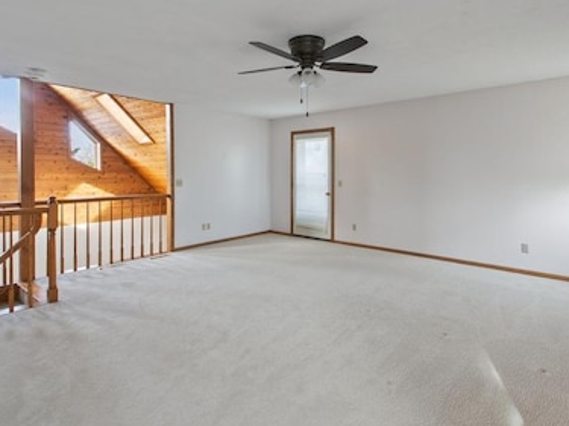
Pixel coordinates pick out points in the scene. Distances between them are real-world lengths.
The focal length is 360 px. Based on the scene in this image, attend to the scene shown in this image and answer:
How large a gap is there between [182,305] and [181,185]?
2.66m

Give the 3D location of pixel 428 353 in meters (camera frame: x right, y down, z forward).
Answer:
(0.98, 0.94, 2.50)

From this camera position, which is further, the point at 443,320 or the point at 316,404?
the point at 443,320

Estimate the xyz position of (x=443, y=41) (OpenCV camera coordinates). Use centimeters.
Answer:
(128, -139, 274)

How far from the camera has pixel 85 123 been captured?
730 cm

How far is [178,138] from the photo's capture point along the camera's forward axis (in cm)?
553

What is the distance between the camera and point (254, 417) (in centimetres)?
191

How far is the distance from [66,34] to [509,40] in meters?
3.44

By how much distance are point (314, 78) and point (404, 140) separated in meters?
2.80

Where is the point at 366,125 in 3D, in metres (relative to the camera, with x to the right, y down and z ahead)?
(1.29, -1.40, 5.51)

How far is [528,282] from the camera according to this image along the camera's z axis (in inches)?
154

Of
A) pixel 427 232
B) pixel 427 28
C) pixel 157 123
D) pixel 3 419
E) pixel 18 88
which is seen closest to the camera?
pixel 3 419

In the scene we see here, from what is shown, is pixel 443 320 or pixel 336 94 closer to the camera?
pixel 443 320

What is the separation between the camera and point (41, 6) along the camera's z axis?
2.25 m

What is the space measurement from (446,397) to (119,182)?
7404 mm

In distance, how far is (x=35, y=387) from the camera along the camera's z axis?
2.21 m

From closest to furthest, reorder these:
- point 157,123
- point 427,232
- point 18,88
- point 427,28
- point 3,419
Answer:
point 3,419 → point 427,28 → point 18,88 → point 427,232 → point 157,123

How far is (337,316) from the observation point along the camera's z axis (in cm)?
314

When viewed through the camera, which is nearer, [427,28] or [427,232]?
[427,28]

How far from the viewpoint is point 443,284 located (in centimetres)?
390

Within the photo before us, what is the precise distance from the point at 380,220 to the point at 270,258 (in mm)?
1771

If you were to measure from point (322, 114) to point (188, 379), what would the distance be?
15.8 feet

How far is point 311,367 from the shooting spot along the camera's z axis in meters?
2.36
